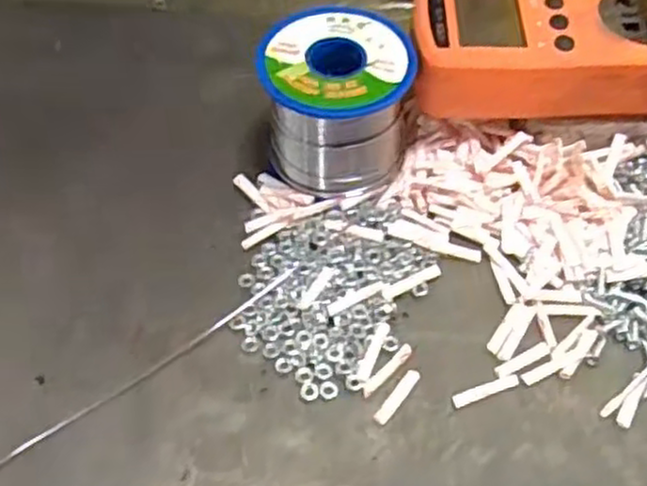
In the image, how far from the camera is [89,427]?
279 millimetres

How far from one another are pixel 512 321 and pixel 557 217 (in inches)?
2.09

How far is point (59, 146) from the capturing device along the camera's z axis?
0.358 meters

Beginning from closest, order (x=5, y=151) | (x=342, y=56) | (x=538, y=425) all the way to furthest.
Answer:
(x=538, y=425)
(x=342, y=56)
(x=5, y=151)

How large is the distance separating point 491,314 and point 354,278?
6.0 cm

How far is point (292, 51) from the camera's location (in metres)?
0.311

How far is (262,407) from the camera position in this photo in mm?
285

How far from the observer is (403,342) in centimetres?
29.7

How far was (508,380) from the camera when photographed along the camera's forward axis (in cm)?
28.6

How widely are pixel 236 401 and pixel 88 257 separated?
9.5 cm

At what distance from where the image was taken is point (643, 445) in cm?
27.3

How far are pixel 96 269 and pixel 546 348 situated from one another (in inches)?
7.54

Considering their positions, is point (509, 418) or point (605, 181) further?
point (605, 181)

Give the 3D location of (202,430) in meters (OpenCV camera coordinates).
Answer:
(-0.045, 0.071, 0.278)

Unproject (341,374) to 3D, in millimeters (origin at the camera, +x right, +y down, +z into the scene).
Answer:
(7, 51, 288)

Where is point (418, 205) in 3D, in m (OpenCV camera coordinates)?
(0.043, -0.017, 0.332)

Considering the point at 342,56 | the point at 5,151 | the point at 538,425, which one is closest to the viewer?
the point at 538,425

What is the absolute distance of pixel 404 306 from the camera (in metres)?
0.310

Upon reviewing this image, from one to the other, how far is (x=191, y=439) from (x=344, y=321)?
7.5 centimetres

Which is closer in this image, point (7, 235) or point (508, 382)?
point (508, 382)

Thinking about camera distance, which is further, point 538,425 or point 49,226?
point 49,226

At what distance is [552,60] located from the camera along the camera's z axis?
30.6 cm
